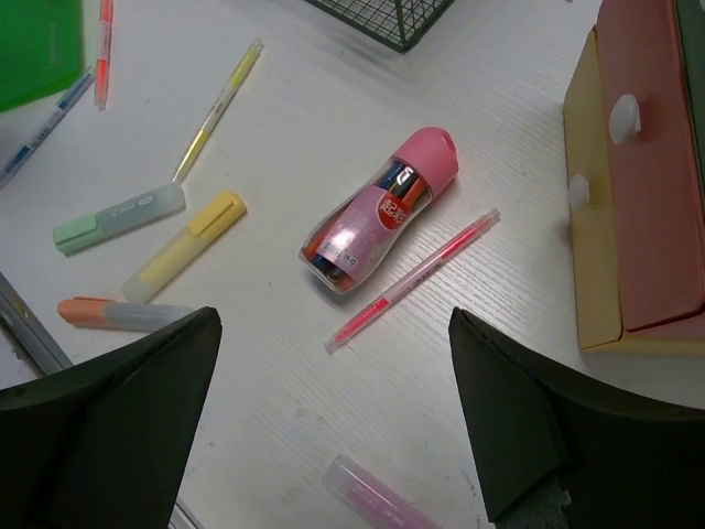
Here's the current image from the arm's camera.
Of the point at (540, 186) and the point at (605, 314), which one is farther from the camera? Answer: the point at (540, 186)
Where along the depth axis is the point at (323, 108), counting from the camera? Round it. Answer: 14 in
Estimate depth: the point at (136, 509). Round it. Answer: 4 in
